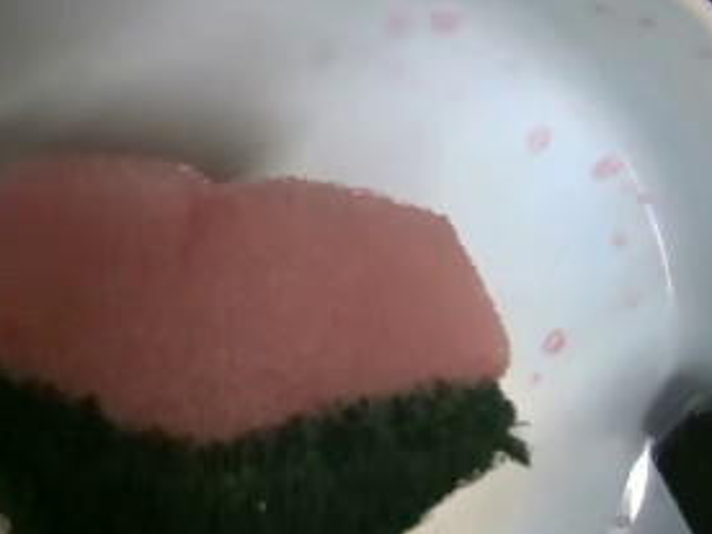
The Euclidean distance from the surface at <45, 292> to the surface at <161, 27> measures 3.2 cm.
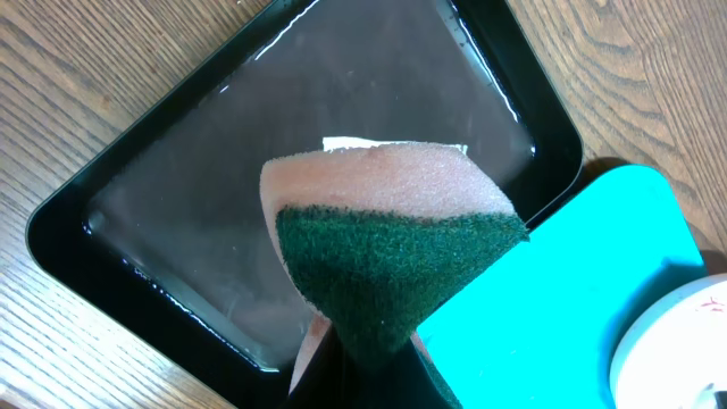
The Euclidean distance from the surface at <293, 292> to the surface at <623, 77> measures 28.0 cm.
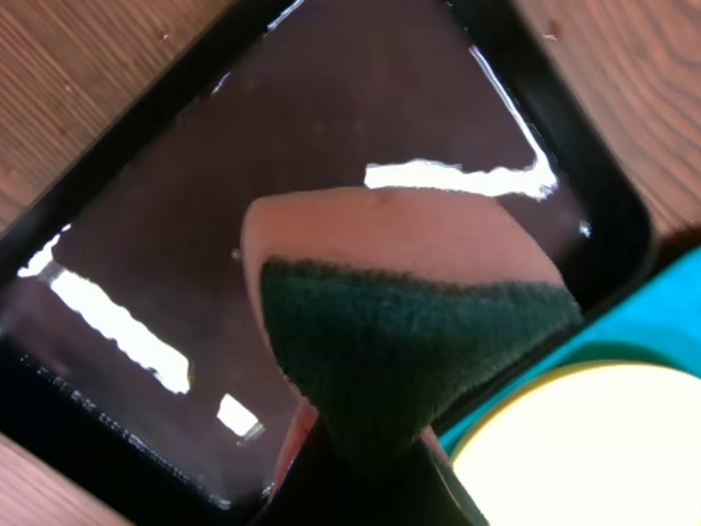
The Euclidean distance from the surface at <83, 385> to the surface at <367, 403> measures 22.3 cm.
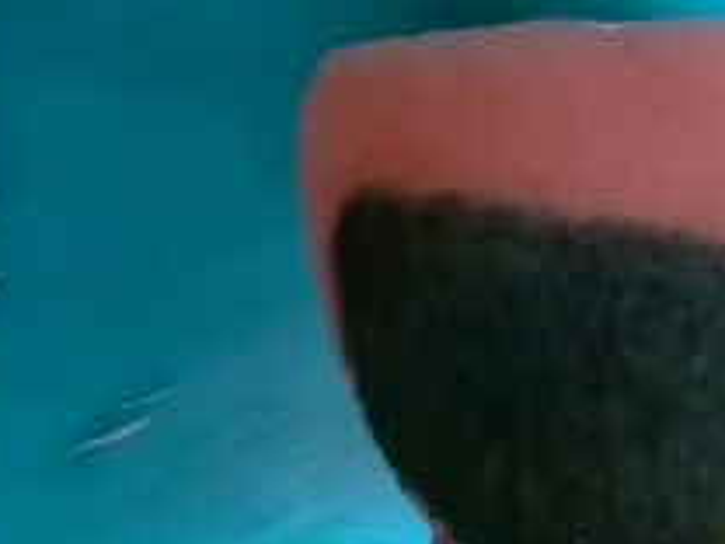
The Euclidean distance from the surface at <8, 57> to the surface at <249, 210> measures 3.5 cm.
